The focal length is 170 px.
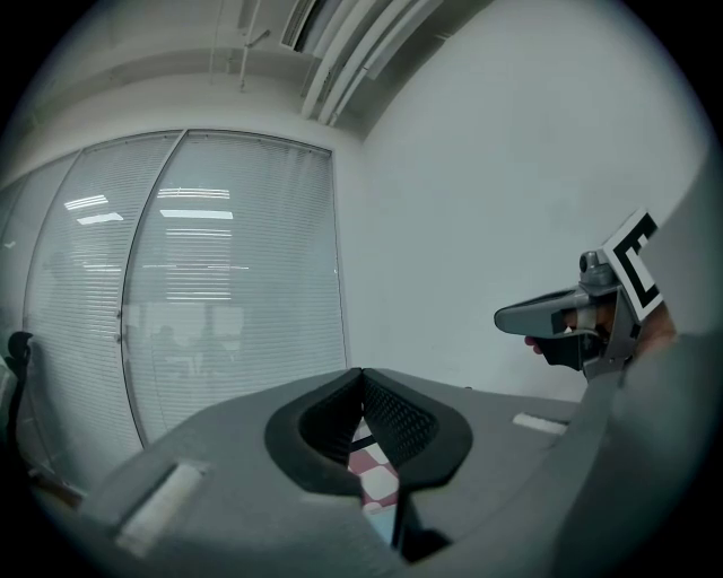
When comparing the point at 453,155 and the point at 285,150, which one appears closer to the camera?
the point at 453,155

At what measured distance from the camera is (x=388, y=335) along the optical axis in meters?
0.93

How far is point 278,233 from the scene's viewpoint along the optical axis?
774mm

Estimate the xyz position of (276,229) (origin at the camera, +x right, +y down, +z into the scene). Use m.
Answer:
(-0.416, -0.285, 0.771)

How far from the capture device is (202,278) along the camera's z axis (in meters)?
0.57

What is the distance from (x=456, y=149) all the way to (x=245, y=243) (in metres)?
1.03

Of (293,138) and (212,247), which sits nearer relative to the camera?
(212,247)

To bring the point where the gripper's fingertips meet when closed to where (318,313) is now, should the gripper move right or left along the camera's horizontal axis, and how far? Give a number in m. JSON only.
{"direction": "left", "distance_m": 0.209}

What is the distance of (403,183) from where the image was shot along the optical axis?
2.760ft

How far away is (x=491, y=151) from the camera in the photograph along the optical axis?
429mm

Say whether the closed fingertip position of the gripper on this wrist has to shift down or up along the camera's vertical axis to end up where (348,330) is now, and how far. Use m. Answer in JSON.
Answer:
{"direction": "down", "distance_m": 0.162}

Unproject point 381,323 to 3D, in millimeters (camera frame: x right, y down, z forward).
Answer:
(116, 203, 929)

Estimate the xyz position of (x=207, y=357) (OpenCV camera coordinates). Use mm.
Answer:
(-622, 287, 524)

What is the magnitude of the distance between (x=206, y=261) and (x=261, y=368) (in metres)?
0.53

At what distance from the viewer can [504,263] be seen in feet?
1.49

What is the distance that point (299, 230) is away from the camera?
32.62 inches

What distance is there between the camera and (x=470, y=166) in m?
0.52

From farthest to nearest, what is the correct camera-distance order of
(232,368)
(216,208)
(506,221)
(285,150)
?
(285,150)
(216,208)
(232,368)
(506,221)

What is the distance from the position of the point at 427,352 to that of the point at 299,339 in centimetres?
58.1

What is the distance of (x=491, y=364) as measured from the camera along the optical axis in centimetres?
47.3

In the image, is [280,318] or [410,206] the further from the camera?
[410,206]

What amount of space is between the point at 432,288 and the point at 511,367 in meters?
0.43

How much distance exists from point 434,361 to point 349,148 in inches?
61.78

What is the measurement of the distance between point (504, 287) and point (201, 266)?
3.819ft

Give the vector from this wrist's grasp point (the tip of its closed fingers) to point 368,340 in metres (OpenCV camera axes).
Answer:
(0.037, 0.228, 0.762)

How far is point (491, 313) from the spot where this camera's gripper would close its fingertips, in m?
0.58

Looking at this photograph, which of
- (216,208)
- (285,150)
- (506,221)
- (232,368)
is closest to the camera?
(506,221)
